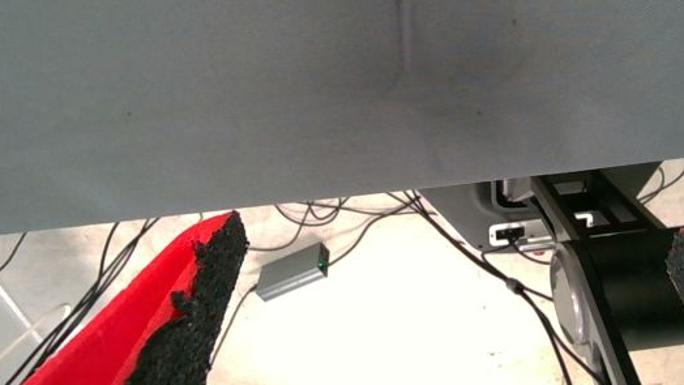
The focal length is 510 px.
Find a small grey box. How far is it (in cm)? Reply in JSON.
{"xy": [303, 266], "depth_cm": 140.1}
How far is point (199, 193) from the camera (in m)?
0.25
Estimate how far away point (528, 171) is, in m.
0.26
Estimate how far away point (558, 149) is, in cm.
24.9
